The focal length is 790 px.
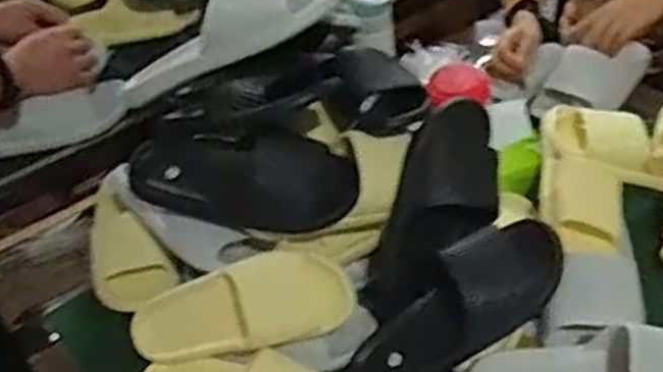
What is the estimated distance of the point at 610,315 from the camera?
33.18 inches

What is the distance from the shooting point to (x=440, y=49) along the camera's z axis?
1.22 meters

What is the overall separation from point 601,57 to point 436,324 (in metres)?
0.57

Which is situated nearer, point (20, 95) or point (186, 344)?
point (186, 344)

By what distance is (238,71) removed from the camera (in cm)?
89.2

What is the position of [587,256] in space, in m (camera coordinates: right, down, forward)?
(0.281, 0.078, 0.842)

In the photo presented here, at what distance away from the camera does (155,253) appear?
3.212 ft

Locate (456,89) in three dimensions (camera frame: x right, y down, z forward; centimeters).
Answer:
(16.3, -12.3, 102.1)

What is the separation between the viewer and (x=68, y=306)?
38.88 inches

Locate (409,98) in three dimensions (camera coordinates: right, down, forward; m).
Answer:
(0.095, -0.102, 0.945)

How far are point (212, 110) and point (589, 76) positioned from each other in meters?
0.59

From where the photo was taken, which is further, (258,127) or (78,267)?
(78,267)

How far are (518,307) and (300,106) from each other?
0.33 m

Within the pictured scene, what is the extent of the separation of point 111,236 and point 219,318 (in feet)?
0.74

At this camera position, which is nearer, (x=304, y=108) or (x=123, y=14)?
(x=304, y=108)

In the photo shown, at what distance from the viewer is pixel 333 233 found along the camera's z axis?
912 mm

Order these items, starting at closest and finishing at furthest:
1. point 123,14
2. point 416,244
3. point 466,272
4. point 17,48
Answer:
point 466,272, point 416,244, point 17,48, point 123,14

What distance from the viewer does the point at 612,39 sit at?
1177mm

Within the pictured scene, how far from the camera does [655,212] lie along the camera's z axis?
1.01m

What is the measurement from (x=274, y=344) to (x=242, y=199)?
170 mm

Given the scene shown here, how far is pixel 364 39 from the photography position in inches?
40.52

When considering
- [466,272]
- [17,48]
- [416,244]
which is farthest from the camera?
[17,48]

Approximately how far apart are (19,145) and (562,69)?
762 millimetres
